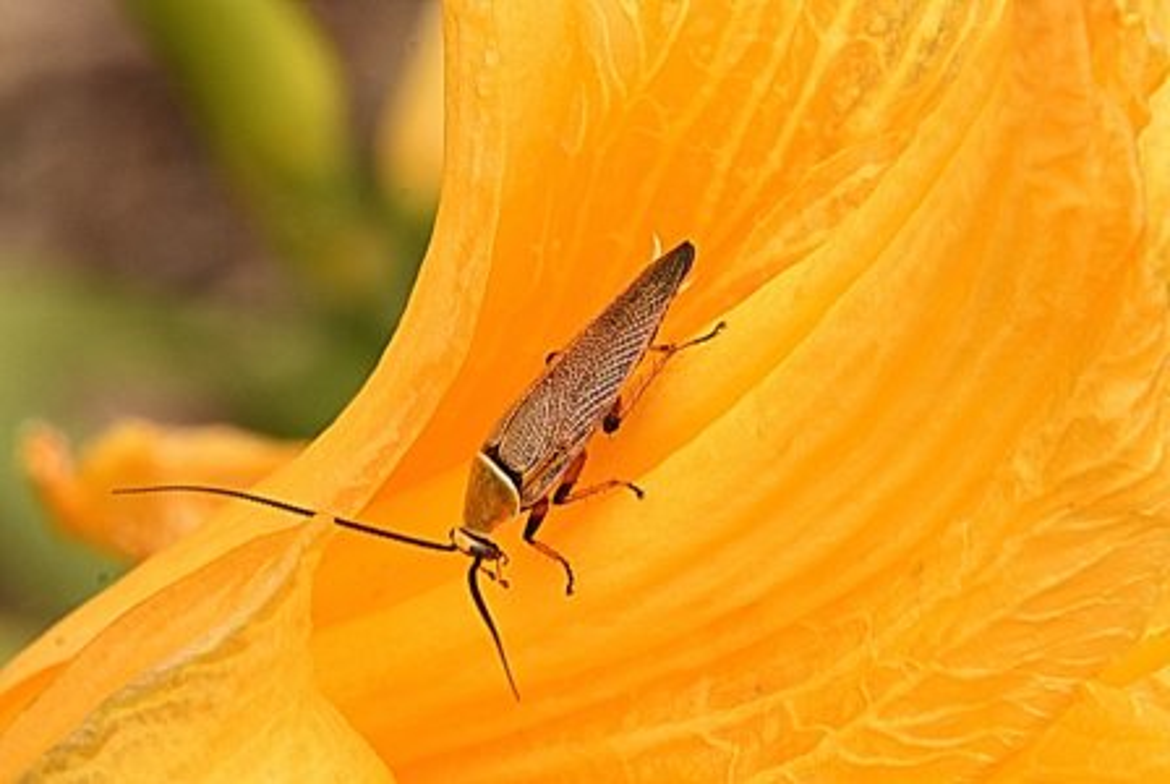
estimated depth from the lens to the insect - 18 cm
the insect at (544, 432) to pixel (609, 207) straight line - 1 cm
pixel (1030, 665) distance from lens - 17 cm
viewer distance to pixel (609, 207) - 18 cm
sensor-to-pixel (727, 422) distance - 18 cm
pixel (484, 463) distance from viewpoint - 18 cm
